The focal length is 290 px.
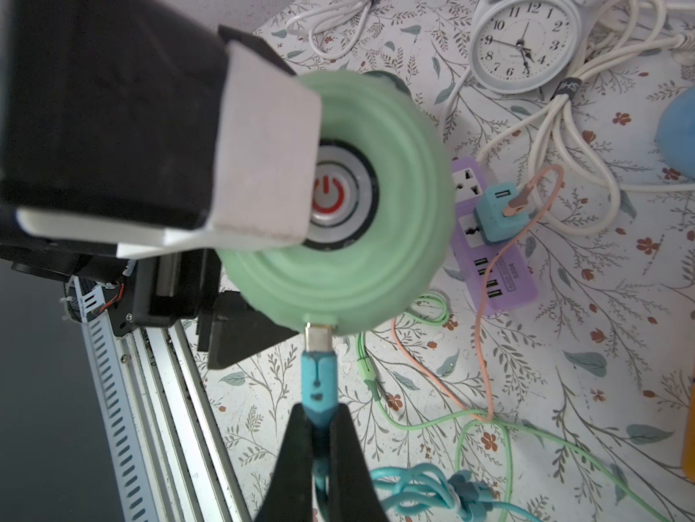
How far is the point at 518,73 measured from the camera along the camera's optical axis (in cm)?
36.1

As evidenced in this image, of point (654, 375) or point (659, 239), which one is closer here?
point (654, 375)

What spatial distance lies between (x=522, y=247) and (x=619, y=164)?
0.135m

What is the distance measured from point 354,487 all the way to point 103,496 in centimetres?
44.3

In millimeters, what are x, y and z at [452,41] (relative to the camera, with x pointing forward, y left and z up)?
(432, -150, 296)

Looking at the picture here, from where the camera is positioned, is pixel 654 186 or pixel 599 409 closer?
pixel 599 409

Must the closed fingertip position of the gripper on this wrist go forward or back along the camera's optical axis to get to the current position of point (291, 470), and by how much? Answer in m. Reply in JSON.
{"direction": "back", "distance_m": 0.029}

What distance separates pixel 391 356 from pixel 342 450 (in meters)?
0.258

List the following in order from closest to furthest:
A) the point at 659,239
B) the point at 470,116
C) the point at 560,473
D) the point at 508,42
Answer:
the point at 560,473, the point at 659,239, the point at 508,42, the point at 470,116

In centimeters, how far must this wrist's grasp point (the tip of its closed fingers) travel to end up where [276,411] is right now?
26.2

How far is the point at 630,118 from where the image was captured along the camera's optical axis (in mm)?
357

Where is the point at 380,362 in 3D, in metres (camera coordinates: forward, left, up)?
(0.322, -0.034, -0.102)

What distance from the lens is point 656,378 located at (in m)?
0.285

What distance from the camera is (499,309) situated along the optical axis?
11.50 inches

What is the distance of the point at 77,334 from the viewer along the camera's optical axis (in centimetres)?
39.0

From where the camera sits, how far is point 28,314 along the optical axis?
415 mm

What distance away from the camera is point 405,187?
7.7 cm

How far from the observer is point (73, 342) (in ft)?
1.270

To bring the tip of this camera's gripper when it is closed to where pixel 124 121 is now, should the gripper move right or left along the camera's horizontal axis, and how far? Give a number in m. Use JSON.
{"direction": "left", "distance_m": 0.024}

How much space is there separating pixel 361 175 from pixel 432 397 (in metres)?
0.285

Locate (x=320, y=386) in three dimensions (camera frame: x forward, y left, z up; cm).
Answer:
(8.1, 0.8, -3.2)

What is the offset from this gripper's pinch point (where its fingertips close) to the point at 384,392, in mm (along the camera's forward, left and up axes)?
(217, -46, -79)

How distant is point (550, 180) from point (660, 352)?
0.587 ft

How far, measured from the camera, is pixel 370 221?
0.250 feet

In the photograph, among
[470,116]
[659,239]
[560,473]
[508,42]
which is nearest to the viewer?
[560,473]

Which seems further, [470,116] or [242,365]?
[470,116]

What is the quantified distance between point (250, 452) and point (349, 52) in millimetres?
537
